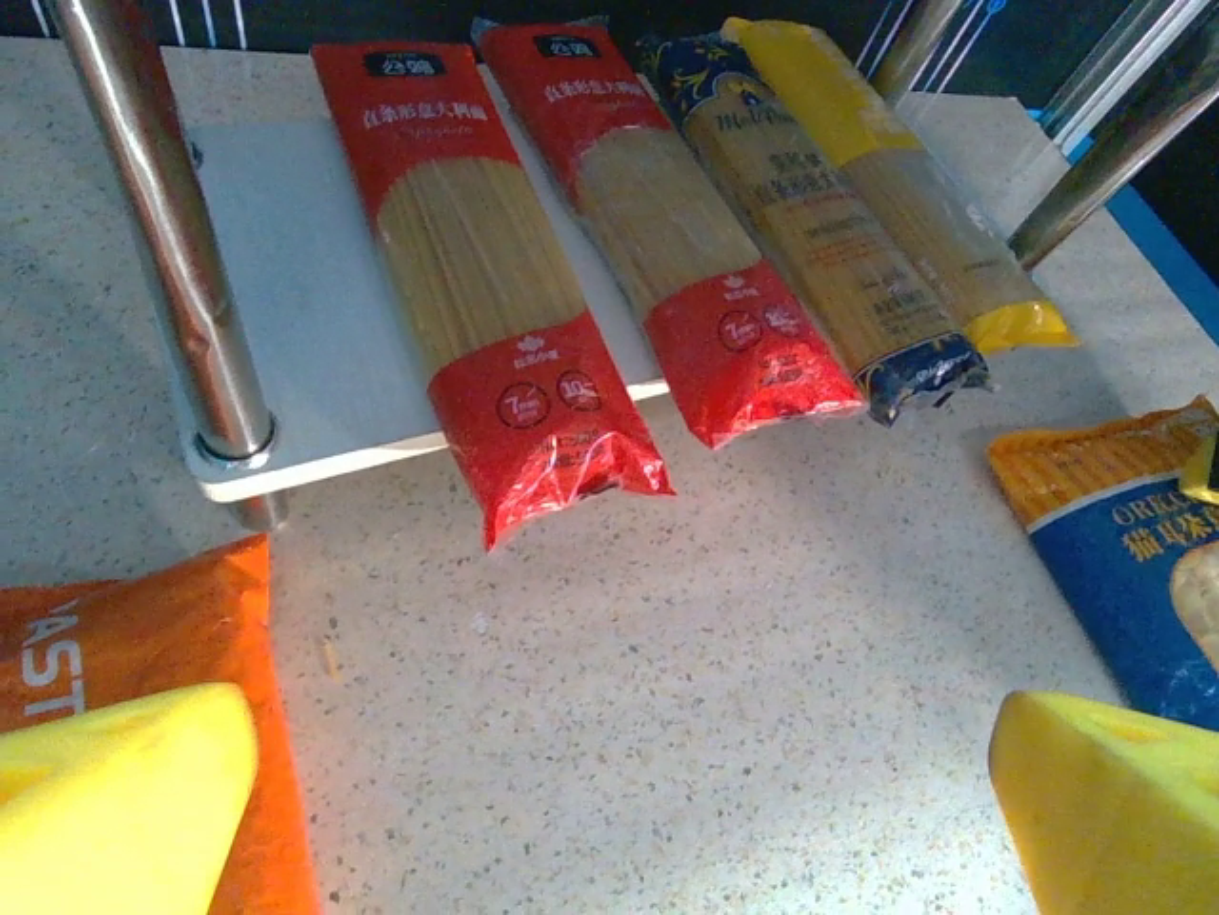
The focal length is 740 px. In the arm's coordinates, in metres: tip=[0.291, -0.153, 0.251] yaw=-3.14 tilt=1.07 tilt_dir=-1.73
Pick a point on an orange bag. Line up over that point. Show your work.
Orange bag: at (96, 643)
Going straight down, the gripper lands at: (448, 866)
Offset right in the picture ≈ -0.132 m
Offset up in the picture ≈ 0.059 m
Picture right, in the arm's axes = (cos(yaw), sin(yaw)) = (cos(-3.14), sin(-3.14)) = (-1.000, -0.002)
Picture up, in the arm's axes = (-sin(yaw), cos(yaw)) = (0.002, -1.000)
Move = offset right × picture right + offset up × picture up = -0.132 × (-1.000, -0.002) + 0.059 × (0.002, -1.000) = (0.132, -0.059) m
Goal = tip + move = (0.291, -0.153) + (0.132, -0.059) = (0.423, -0.212) m
Length of the move = √(0.132² + (-0.059)²) = 0.145 m
Already lined up (within 0.02 m)? 0.145 ≥ 0.02, so no
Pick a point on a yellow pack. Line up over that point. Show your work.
Yellow pack: at (949, 239)
Going straight down, the gripper lands at: (448, 866)
Offset right in the picture ≈ 0.234 m
Offset up in the picture ≈ 0.317 m
Picture right, in the arm's axes = (cos(yaw), sin(yaw)) = (cos(-3.14), sin(-3.14)) = (-1.000, -0.002)
Picture up, in the arm's axes = (-sin(yaw), cos(yaw)) = (0.002, -1.000)
Move = offset right × picture right + offset up × picture up = 0.234 × (-1.000, -0.002) + 0.317 × (0.002, -1.000) = (-0.233, -0.317) m
Goal = tip + move = (0.291, -0.153) + (-0.233, -0.317) = (0.058, -0.470) m
Length of the move = √((-0.233)² + (-0.317)²) = 0.393 m
Already lined up (within 0.02 m)? 0.393 ≥ 0.02, so no
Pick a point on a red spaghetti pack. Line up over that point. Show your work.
Red spaghetti pack: at (747, 363)
Going straight down, the gripper lands at: (448, 866)
Offset right in the picture ≈ 0.096 m
Offset up in the picture ≈ 0.194 m
Picture right, in the arm's axes = (cos(yaw), sin(yaw)) = (cos(-3.14), sin(-3.14)) = (-1.000, -0.002)
Picture up, in the arm's axes = (-sin(yaw), cos(yaw)) = (0.002, -1.000)
Move = offset right × picture right + offset up × picture up = 0.096 × (-1.000, -0.002) + 0.194 × (0.002, -1.000) = (-0.096, -0.194) m
Goal = tip + move = (0.291, -0.153) + (-0.096, -0.194) = (0.195, -0.347) m
Length of the move = √((-0.096)² + (-0.194)²) = 0.216 m
Already lined up (within 0.02 m)? 0.216 ≥ 0.02, so no
